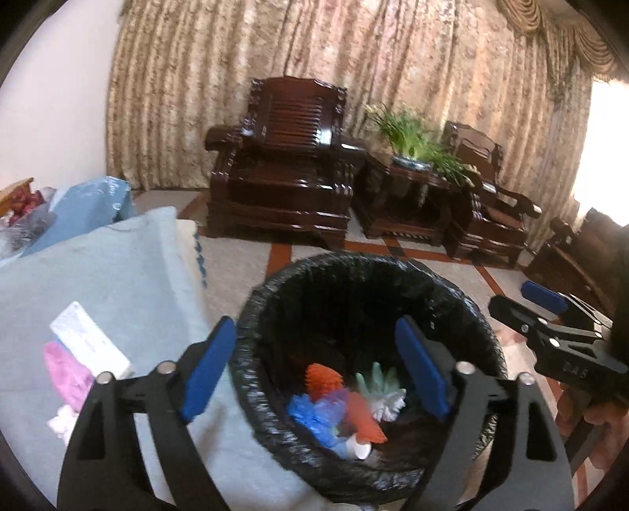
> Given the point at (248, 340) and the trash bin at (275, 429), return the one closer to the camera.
The trash bin at (275, 429).
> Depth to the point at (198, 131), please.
169.9 cm.
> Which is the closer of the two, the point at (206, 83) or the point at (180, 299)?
The point at (180, 299).
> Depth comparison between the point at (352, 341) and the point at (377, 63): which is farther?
The point at (377, 63).
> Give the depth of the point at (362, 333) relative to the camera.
42.1 cm.
